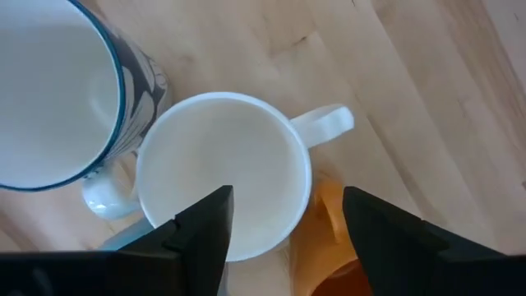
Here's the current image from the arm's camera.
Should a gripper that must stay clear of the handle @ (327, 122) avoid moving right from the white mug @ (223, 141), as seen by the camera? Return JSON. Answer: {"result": "yes"}
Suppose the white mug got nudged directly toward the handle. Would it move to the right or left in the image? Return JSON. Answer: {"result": "right"}
